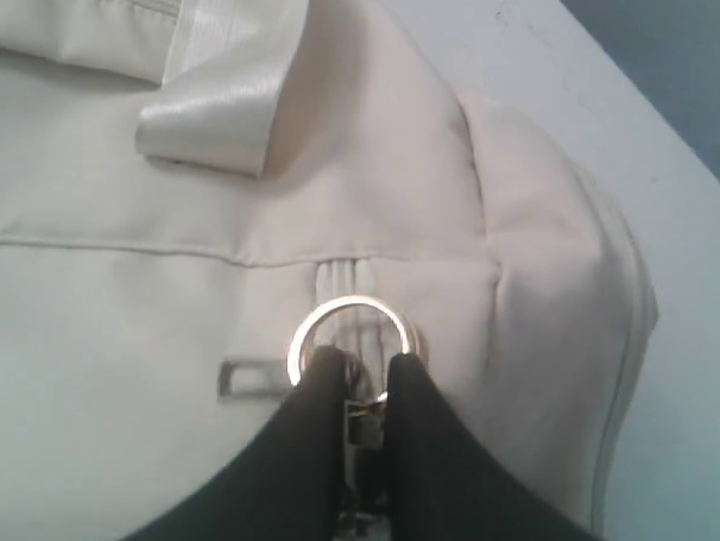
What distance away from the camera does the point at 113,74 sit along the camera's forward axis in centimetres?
18.5

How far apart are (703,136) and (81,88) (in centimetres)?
42.0

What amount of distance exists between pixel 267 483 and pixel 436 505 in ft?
0.066

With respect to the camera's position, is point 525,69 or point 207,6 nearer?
point 207,6

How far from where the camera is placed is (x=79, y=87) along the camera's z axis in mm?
182

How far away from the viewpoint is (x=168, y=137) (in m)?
0.169

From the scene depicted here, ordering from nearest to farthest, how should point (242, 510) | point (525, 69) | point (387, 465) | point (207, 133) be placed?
point (242, 510), point (387, 465), point (207, 133), point (525, 69)

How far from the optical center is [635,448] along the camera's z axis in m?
0.320

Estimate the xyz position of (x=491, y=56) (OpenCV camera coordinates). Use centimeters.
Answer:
(7.2, -11.7, 31.6)

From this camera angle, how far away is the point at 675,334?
13.03 inches

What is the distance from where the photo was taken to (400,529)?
9.6cm

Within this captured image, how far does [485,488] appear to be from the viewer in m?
0.074

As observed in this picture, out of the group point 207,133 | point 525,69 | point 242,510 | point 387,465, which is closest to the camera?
point 242,510

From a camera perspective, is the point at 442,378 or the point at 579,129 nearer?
the point at 442,378

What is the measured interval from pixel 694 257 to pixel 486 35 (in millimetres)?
174

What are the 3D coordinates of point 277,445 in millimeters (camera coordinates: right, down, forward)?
(-11, 24, 82)

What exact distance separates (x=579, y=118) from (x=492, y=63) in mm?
59

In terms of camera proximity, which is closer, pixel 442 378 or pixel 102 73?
pixel 442 378

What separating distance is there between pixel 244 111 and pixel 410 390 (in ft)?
0.330

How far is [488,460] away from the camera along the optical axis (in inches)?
3.22

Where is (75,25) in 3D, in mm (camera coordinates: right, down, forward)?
(-85, -73, 174)

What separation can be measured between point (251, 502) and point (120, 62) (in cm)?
15.5

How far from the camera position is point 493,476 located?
7.7 cm
